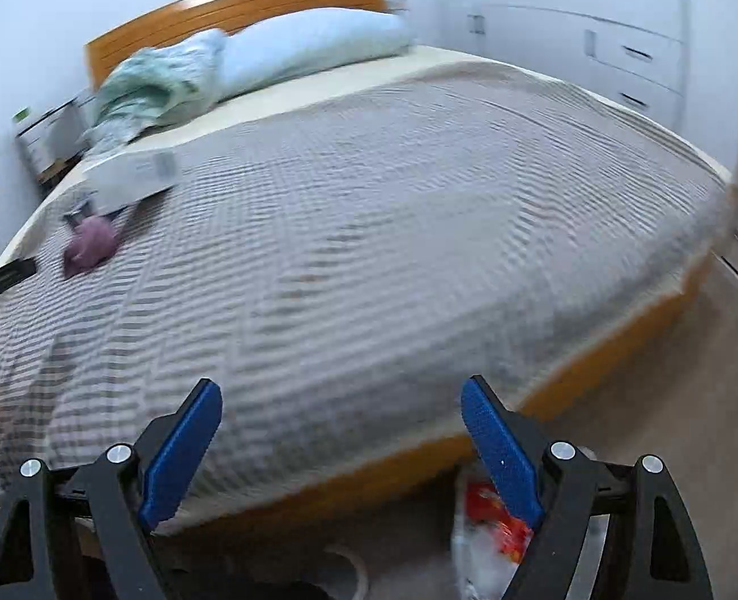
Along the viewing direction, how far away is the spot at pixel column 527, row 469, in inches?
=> 2.9 inches
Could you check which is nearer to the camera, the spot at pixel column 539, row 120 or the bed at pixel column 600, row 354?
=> The bed at pixel column 600, row 354
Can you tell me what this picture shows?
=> A robot gripper with blue-padded fingers is in front of a bed with a checked cover, a pillow and a few items on it, in a room with white cabinets.
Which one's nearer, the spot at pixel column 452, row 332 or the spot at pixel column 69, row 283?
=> The spot at pixel column 452, row 332
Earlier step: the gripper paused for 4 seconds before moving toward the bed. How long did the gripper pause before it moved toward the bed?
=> It paused for 4 seconds.
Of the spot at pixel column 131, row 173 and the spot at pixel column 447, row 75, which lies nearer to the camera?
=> The spot at pixel column 131, row 173
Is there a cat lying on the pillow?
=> No, there isn't.
